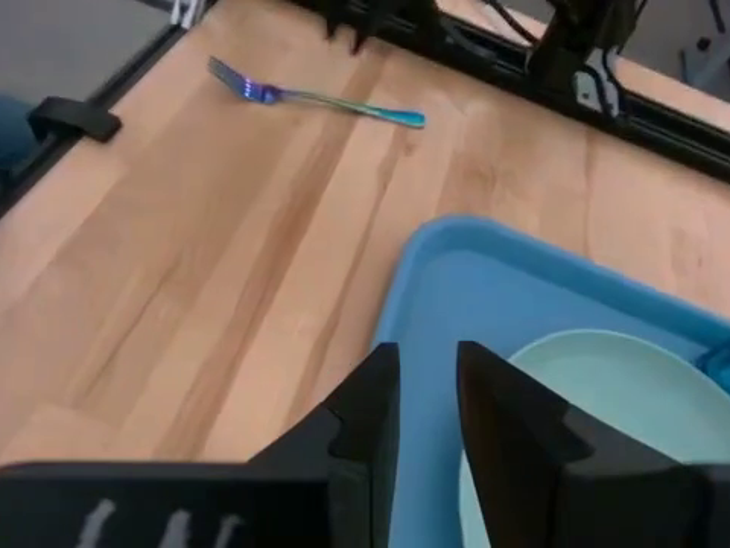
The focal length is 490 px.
**Question:** On the screen, which way vertically is the tray at (491, 288) from the fork at (259, 92)? Up or down?
**Answer:** Down

**Question:** In the wrist camera image, does the plate at (634, 385) need to be moved right or left to be at the tray at (491, 288)?
**Answer:** Left

**Question:** Left or right: which way does the fork at (259, 92) travel to reach the tray at (491, 288) in this shot?
**Answer:** Right

**Question:** Is advancing the gripper 11 cm enough to take its fingertips past the plate at (634, 385)? Reply YES or NO.
**Answer:** NO

**Question:** I need the handle at (411, 119) at the plate at (634, 385). Do I move it left or right in the picture?
**Answer:** Right

